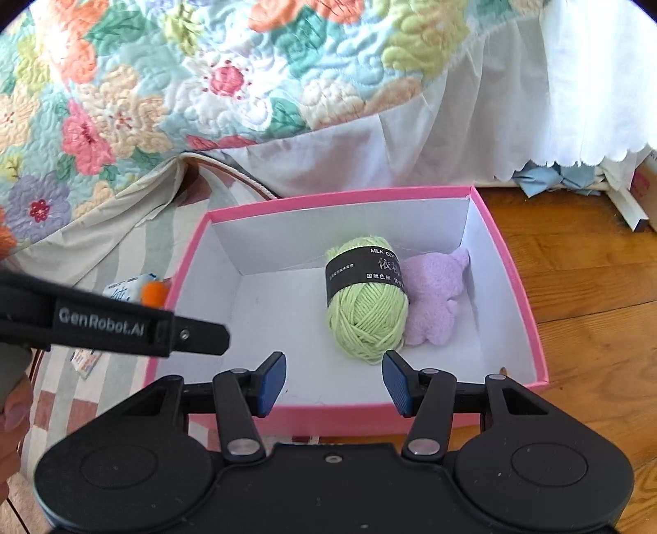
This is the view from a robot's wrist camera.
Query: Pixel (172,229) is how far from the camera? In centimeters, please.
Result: 45.8 centimeters.
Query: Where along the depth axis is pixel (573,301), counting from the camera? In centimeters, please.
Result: 29.1 centimeters.
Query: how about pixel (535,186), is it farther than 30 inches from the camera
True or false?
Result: False.
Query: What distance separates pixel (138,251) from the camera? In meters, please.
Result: 0.463 meters.
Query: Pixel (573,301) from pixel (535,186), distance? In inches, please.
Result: 7.3 inches.
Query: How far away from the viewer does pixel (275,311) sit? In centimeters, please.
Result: 35.0 centimeters.
